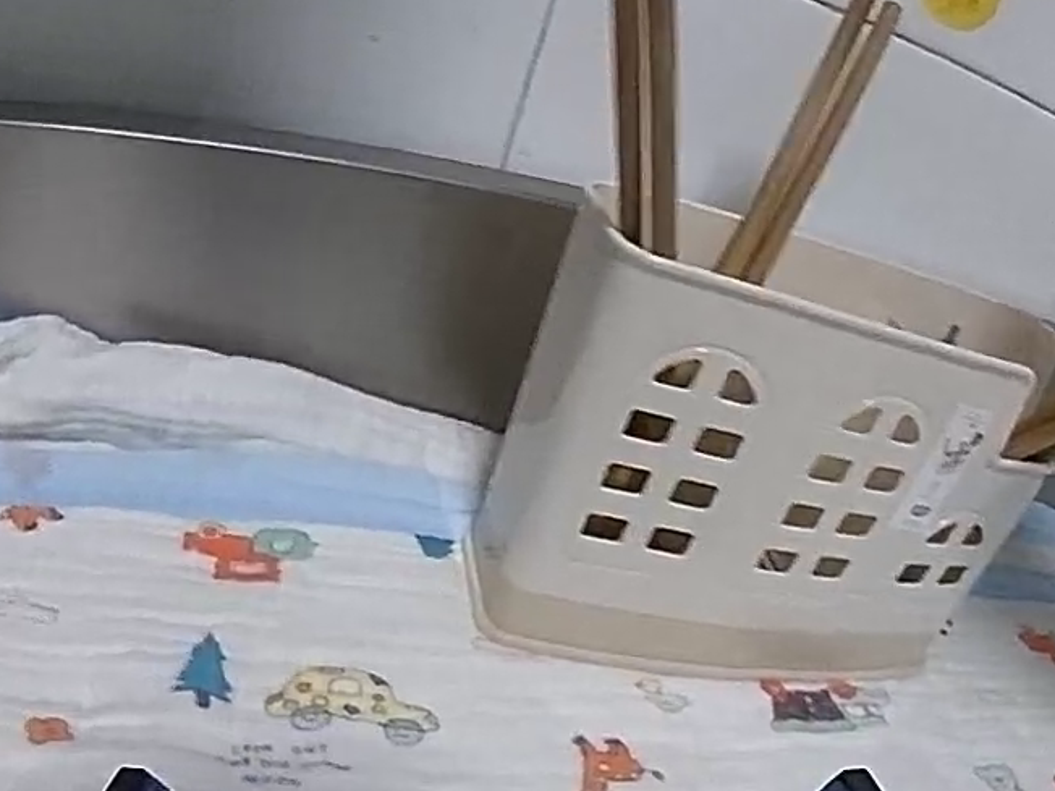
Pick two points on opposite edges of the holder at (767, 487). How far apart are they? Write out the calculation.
True span ≈ 15.7 cm
Opposite edges: (716, 674), (827, 247)
Span in pixels = √((827 - 716)² + (674 - 247)²) = 441 px
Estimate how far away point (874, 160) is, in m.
0.41
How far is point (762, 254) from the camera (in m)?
0.31
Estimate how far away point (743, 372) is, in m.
0.28
